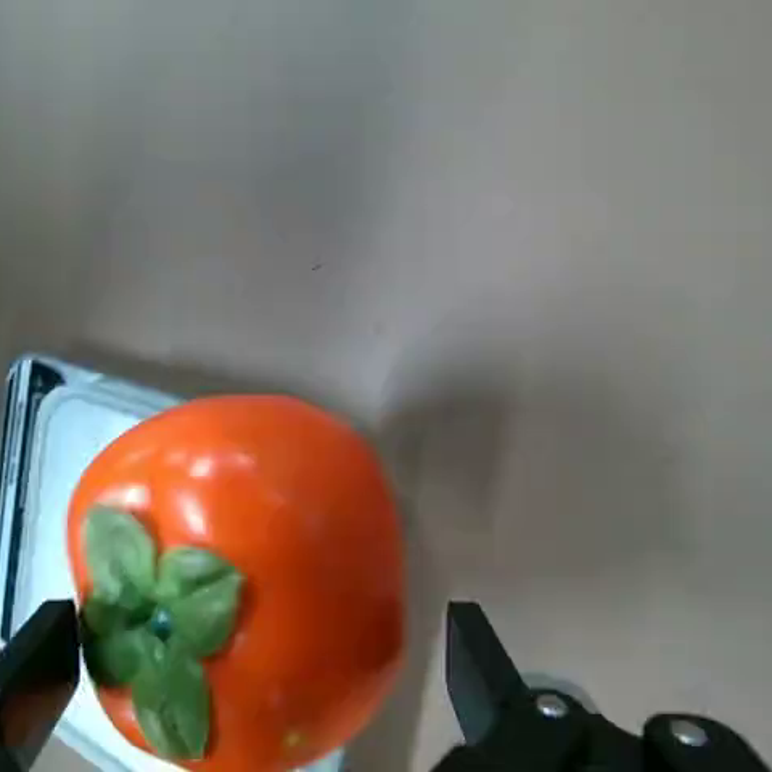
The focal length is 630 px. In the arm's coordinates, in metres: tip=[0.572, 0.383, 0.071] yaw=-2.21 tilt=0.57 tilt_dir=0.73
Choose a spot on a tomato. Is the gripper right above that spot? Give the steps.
Tomato: pixel (258, 481)
Spot straight below the gripper: (267, 606)
Gap right in the image ~ 0.014 m
Gap up in the image ~ 0.035 m
Image right, in the arm's axes = (cos(yaw), sin(yaw)) = (cos(-2.21), sin(-2.21)) = (-0.597, -0.803)
Image up, in the arm's axes = (-sin(yaw), cos(yaw)) = (0.803, -0.597)
Move = gap right * image right + gap up * image up = 0.014 * (-0.597, -0.803) + 0.035 * (0.803, -0.597) = (0.020, -0.032) m
New position = tip + move = (0.572, 0.383) + (0.020, -0.032) = (0.592, 0.351) m
Length of the move = sqrt(0.020**2 + (-0.032)**2) = 0.038 m
Lined up (within 0.02 m)? 0.038 >= 0.02, so no
